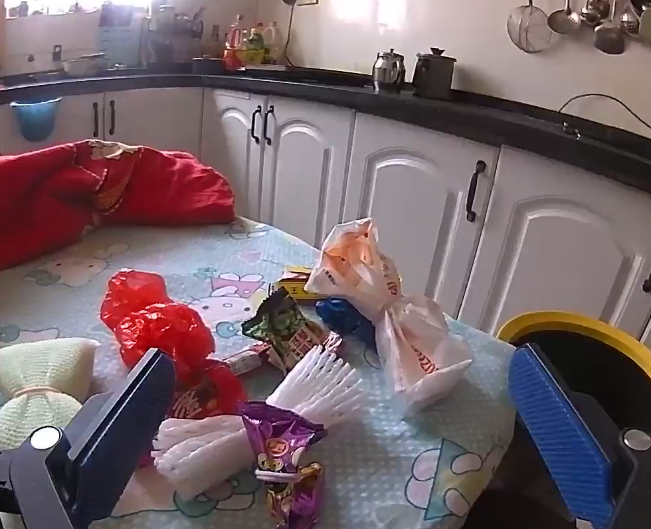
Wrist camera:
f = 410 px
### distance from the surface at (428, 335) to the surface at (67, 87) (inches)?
56.0 in

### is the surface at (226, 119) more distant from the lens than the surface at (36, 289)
yes

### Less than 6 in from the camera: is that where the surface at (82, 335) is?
no

